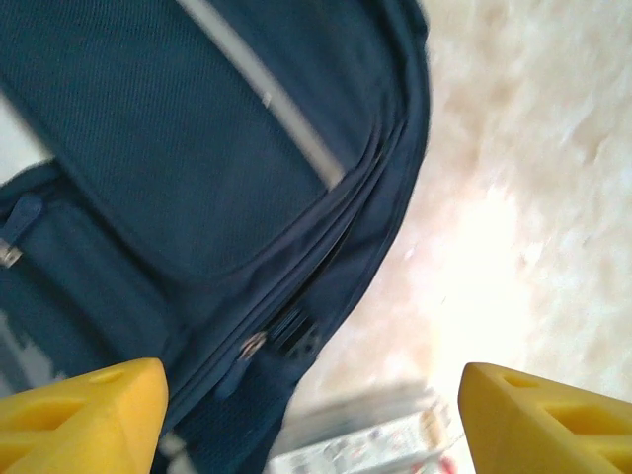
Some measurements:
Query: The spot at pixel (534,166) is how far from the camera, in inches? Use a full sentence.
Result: Along the camera's viewing axis, the spot at pixel (534,166) is 12.1 in out.
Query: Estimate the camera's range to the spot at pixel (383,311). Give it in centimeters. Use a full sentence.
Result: The z-distance from the camera to the spot at pixel (383,311) is 28.4 cm.
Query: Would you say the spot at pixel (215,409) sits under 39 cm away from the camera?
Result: Yes
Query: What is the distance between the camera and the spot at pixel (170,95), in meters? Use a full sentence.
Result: In this image, the depth of the spot at pixel (170,95) is roughly 0.213 m.
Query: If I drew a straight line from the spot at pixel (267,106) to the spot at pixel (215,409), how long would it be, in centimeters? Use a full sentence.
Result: The real-world distance between the spot at pixel (267,106) and the spot at pixel (215,409) is approximately 17.1 cm.
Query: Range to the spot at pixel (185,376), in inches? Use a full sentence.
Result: From the lens, the spot at pixel (185,376) is about 8.1 in away.
